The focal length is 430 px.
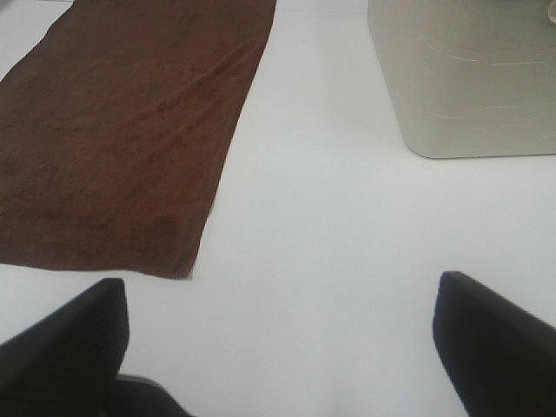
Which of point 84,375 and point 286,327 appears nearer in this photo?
point 84,375

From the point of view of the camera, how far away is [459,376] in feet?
0.354

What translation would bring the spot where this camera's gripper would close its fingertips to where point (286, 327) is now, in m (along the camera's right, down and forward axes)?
(0.006, 0.077, 0.231)

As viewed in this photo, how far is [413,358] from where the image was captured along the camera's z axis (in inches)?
13.21

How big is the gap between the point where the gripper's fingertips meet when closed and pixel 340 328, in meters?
0.248

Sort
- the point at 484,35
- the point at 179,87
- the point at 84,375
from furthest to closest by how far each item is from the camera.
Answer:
1. the point at 179,87
2. the point at 484,35
3. the point at 84,375

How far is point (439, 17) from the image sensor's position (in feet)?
1.125

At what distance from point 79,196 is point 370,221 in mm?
288

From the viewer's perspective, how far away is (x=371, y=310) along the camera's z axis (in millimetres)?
360

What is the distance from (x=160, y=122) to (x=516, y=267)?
15.52 inches

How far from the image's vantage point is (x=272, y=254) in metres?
0.395

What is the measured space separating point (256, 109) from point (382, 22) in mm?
188

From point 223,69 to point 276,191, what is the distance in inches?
8.58

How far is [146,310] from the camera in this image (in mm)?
363

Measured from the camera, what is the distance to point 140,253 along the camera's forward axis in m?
0.395

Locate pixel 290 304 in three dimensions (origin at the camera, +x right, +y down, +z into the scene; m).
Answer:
(0.010, 0.093, 0.365)

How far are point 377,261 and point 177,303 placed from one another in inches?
6.99

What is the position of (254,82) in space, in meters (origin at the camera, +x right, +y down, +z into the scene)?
(-0.031, -0.140, 0.552)

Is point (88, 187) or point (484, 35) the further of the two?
point (88, 187)

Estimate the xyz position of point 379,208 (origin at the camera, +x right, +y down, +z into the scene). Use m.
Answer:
(0.099, 0.014, 0.426)

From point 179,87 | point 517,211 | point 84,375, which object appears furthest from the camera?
point 179,87

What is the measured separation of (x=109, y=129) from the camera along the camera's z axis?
0.498m

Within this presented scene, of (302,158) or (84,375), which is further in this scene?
(302,158)

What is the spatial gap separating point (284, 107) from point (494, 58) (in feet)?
0.785

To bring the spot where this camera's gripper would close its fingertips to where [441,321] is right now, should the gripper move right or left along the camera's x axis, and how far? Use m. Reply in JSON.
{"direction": "right", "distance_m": 0.043}

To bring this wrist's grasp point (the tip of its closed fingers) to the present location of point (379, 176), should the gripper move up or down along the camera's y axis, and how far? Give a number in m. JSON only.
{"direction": "up", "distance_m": 0.049}

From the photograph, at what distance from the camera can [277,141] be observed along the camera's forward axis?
487 millimetres
